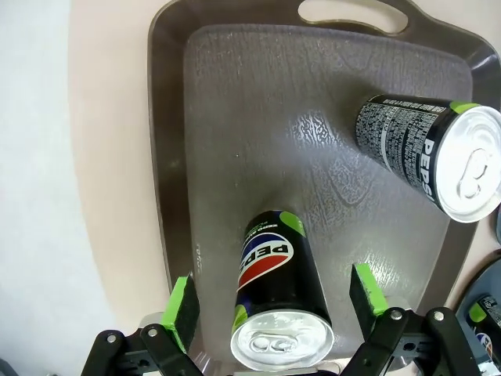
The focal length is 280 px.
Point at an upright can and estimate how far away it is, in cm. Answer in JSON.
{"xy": [276, 285], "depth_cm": 13.6}
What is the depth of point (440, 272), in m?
0.247
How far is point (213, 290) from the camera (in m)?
0.265
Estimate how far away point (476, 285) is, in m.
0.264
